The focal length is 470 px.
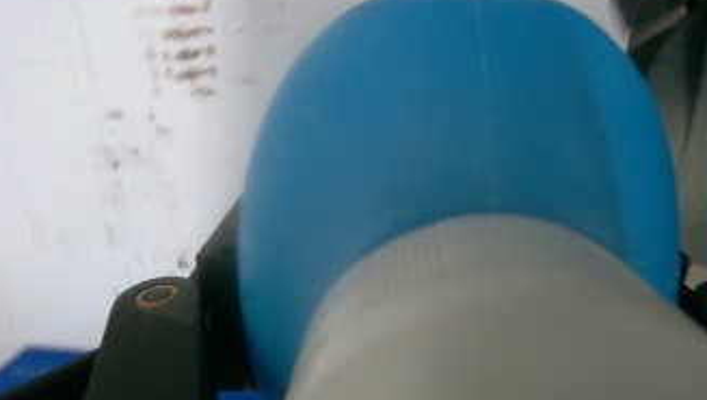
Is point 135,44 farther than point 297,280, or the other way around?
point 135,44

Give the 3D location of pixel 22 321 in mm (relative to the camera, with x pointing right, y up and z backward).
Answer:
(-241, -88, -351)

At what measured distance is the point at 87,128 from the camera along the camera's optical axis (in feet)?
0.951

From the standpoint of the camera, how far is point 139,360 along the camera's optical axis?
0.237ft

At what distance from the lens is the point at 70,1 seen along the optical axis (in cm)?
26.3

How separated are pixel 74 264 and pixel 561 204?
13.41 inches

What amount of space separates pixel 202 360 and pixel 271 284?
0.056 ft

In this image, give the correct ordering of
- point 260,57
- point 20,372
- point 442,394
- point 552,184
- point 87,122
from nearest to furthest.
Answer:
point 442,394 → point 552,184 → point 260,57 → point 87,122 → point 20,372

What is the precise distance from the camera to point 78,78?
279 mm

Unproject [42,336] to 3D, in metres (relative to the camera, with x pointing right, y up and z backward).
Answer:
(-0.229, -0.100, -0.354)

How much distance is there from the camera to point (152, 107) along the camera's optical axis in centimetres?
28.0

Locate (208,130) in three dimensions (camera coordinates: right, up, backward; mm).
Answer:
(-86, 41, -281)

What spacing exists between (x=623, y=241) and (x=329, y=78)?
0.056 meters

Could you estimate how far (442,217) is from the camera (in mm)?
75

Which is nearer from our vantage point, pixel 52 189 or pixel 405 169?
pixel 405 169

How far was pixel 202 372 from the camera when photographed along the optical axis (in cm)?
7.1

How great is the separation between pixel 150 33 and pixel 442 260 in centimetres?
25.6

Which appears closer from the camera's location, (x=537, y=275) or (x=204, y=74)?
(x=537, y=275)

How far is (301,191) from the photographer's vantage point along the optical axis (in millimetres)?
82

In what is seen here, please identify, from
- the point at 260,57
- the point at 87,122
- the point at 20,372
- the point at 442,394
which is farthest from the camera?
the point at 20,372

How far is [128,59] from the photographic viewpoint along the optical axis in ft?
0.890

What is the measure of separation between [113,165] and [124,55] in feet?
0.227
